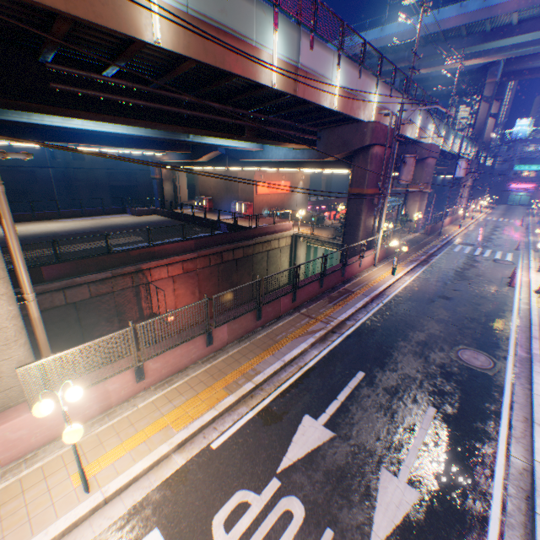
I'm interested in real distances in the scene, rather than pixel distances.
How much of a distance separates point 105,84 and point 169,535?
1327cm

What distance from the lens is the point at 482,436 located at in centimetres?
692

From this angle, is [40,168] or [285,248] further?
[40,168]

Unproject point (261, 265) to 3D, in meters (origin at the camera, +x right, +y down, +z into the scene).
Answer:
(-0.87, -0.45, 26.41)

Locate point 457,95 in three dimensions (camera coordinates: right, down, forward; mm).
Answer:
(42110, -39082, 60562)

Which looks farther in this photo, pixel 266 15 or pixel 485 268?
pixel 485 268

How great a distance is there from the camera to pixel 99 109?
991 centimetres

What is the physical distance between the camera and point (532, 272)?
1869cm

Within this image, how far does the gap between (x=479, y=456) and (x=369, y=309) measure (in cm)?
735

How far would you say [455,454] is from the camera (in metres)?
6.46

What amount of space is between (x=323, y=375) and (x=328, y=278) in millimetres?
6625

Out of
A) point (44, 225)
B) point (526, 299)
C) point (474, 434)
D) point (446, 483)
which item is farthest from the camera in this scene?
point (44, 225)

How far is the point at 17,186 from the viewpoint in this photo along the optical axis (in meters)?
35.8

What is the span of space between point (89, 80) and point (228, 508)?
1330 centimetres

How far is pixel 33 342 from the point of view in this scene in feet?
46.9

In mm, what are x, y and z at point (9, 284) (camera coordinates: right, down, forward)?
(-6010, 341, 6234)

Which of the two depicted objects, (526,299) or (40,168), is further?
(40,168)

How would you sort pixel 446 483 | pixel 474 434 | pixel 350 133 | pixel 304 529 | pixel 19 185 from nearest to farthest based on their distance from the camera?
pixel 304 529, pixel 446 483, pixel 474 434, pixel 350 133, pixel 19 185

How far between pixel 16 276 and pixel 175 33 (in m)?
13.2

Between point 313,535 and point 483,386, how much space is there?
7092mm

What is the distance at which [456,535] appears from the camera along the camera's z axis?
4992mm

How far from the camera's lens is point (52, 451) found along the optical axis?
6004 mm

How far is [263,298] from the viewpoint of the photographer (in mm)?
11375
